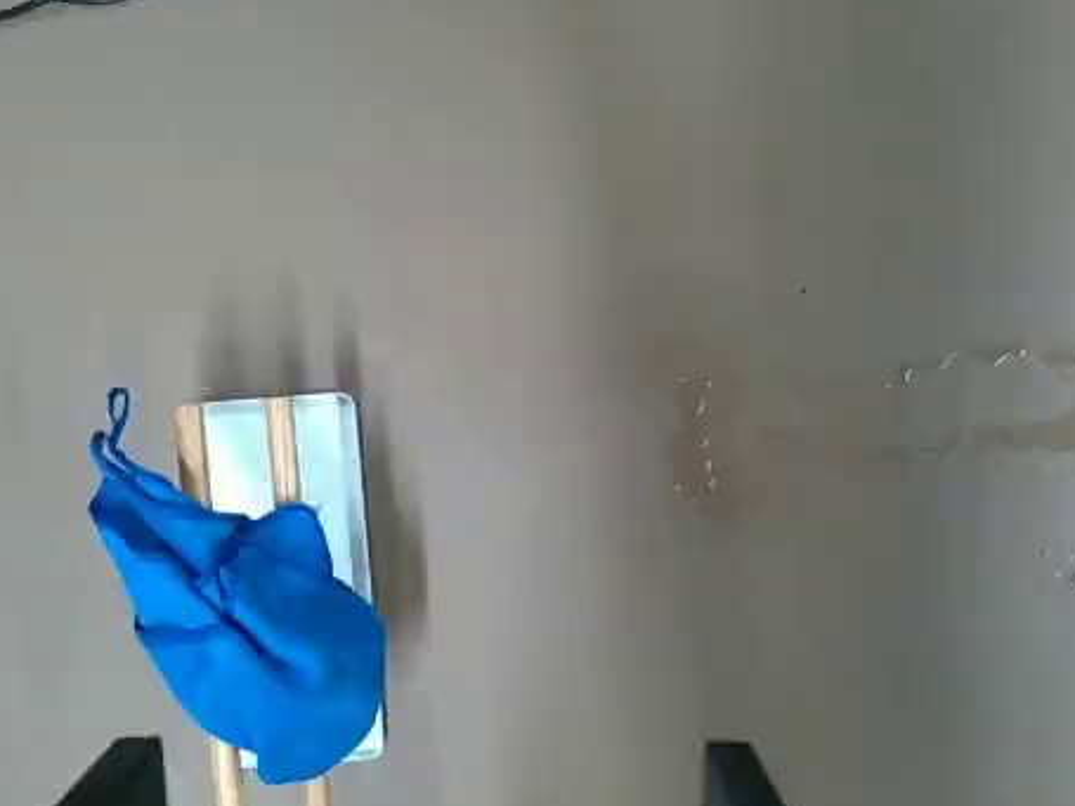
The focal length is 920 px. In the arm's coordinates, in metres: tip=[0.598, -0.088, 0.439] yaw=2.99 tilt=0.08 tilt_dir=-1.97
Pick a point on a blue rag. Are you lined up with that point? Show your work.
Blue rag: at (265, 644)
Spot straight below the gripper: (475, 499)
Offset right in the image: about -0.100 m
Offset up in the image: about -0.054 m
Image right, in the arm's axes = (cos(yaw), sin(yaw)) = (cos(2.99), sin(2.99)) = (-0.989, 0.151)
Image up, in the arm's axes = (-sin(yaw), cos(yaw)) = (-0.151, -0.989)
Move = offset right * image right + offset up * image up = -0.100 * (-0.989, 0.151) + (-0.054) * (-0.151, -0.989) = (0.107, 0.038) m
New position = tip + move = (0.598, -0.088) + (0.107, 0.038) = (0.705, -0.050) m
Length of the move = sqrt(0.107^2 + 0.038^2) = 0.114 m
Lined up (within 0.02 m)? 0.114 >= 0.02, so no
